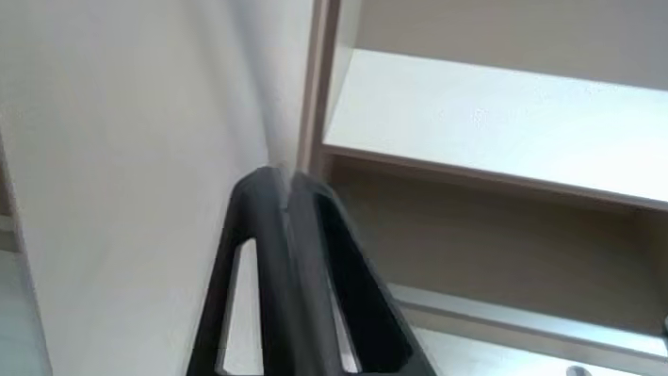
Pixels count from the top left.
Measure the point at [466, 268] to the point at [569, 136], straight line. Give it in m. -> 0.379
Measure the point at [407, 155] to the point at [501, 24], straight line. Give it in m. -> 0.498
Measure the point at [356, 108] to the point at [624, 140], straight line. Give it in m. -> 0.533
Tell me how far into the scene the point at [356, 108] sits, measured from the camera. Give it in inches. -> 52.7
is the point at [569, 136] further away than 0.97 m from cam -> Yep.
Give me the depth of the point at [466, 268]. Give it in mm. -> 1505
